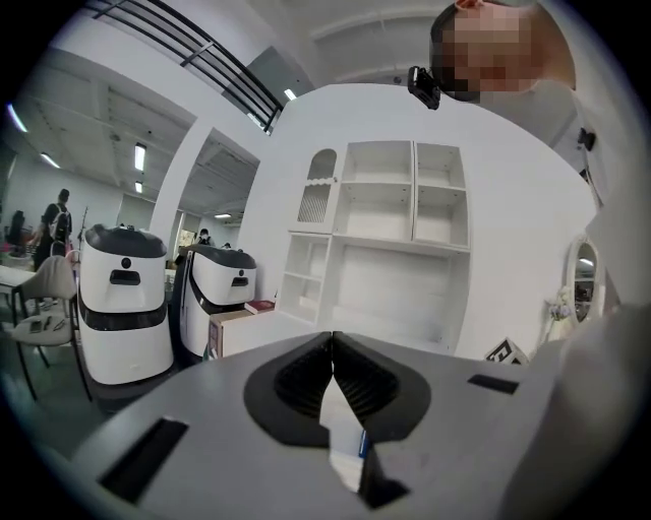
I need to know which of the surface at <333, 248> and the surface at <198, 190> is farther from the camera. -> Looks like the surface at <198, 190>.
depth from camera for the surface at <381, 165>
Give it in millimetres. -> 987 mm, roughly.
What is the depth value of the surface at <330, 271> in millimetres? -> Somewhere near 845 mm.
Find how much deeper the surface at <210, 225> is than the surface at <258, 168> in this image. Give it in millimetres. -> My estimate is 3726 mm.
